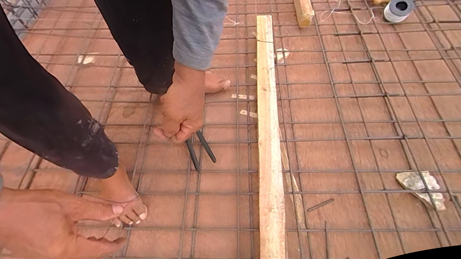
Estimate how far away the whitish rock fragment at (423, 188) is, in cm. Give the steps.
Edges: (396, 173), (445, 209)
Physical size: about 15.7 cm
Size in the image = sqrt((445 - 396)^2 + (209 - 173)^2) = 61 px
Focal length: about 230 px
Depth = focal length * physical size / size in the image = 230 * 15.7 / 61 = 59.2 cm
